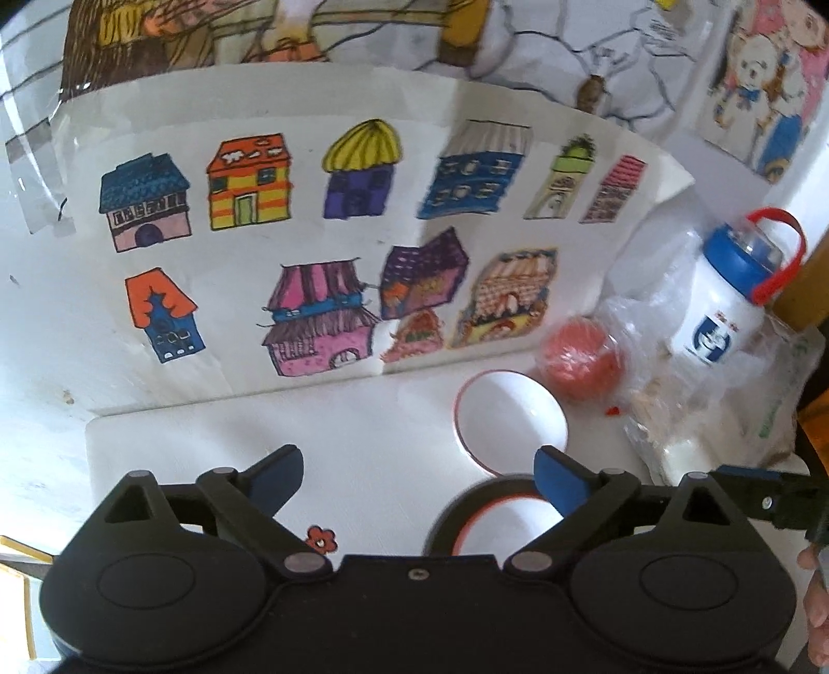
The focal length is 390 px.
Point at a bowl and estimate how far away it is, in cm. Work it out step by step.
Location: (508, 415)
Endpoints: (465, 451), (549, 392)
Apparent span = sqrt((549 - 465)**2 + (451 - 392)**2) = 103 px
True span ~ 7.9 cm
Depth = focal length * true span / apparent span = 390 * 7.9 / 103 = 29.9 cm
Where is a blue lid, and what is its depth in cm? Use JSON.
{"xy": [744, 263], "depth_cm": 24.7}
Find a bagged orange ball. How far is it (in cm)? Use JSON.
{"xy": [580, 361], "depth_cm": 28.3}
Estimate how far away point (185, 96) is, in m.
0.11
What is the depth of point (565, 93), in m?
0.16
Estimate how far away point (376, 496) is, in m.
0.25
